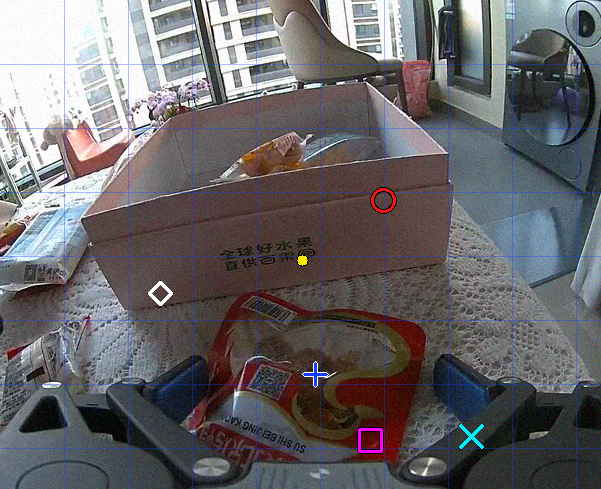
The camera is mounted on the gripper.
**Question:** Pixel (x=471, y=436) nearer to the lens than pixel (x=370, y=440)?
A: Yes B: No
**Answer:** A

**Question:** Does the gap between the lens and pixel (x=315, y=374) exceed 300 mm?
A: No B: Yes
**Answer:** A

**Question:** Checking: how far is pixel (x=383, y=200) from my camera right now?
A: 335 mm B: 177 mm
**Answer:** B

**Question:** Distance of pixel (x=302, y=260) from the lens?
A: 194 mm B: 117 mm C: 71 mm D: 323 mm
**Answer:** A

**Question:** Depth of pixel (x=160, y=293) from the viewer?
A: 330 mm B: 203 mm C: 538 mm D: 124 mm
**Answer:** B

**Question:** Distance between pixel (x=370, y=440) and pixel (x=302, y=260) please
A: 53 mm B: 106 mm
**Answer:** B

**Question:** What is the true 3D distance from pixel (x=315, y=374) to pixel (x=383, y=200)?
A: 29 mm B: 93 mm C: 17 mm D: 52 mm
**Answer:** B

